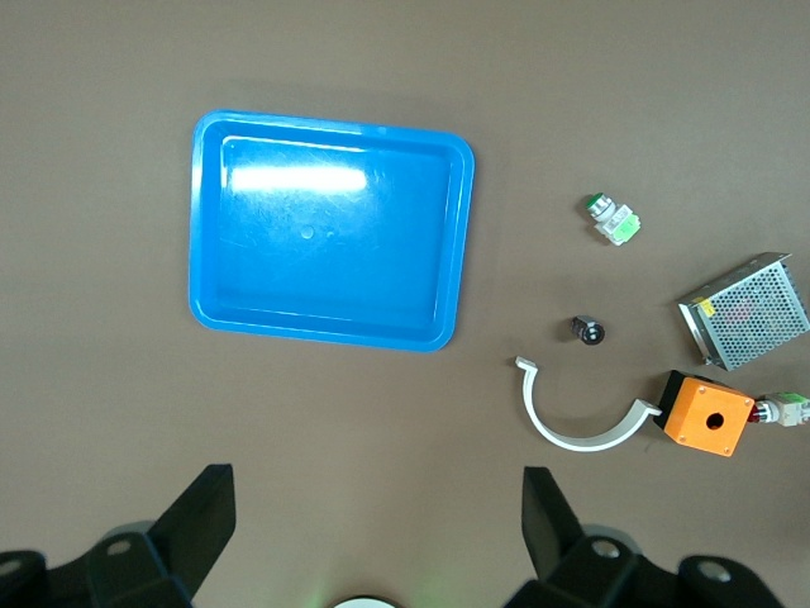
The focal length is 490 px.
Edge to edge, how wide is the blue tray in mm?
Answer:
330 millimeters, roughly.
